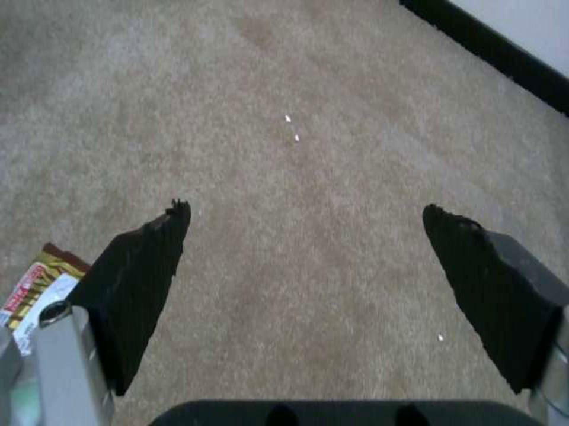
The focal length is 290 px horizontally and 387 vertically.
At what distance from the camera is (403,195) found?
1.317ft

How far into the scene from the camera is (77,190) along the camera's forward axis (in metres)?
0.288

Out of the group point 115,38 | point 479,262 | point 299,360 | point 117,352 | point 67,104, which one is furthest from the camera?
point 115,38

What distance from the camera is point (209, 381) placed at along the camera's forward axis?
242 mm

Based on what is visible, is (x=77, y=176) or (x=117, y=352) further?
(x=77, y=176)

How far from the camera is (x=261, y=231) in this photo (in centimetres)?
31.9

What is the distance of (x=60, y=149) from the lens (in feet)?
0.996

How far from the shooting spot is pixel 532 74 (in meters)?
0.655

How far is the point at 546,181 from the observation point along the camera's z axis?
508 mm

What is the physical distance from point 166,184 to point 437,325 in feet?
1.057

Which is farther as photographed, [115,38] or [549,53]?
[549,53]

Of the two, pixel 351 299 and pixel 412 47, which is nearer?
pixel 351 299

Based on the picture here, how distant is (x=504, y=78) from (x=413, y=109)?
1.090 ft

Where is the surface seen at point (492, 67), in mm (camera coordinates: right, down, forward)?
(480, -257, 670)

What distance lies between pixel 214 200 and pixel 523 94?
71.6cm

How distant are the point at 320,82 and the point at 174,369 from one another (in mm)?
378

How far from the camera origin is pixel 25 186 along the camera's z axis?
27.7 centimetres

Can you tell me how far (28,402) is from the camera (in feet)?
0.204

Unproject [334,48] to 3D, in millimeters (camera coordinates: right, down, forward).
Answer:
(90, -228, 531)

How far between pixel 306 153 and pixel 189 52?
20.9 centimetres

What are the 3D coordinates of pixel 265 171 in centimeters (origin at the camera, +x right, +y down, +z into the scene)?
(-2.4, -3.9, 35.8)

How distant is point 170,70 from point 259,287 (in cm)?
26.7

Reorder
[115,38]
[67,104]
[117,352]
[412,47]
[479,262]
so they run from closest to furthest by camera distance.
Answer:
1. [117,352]
2. [479,262]
3. [67,104]
4. [115,38]
5. [412,47]
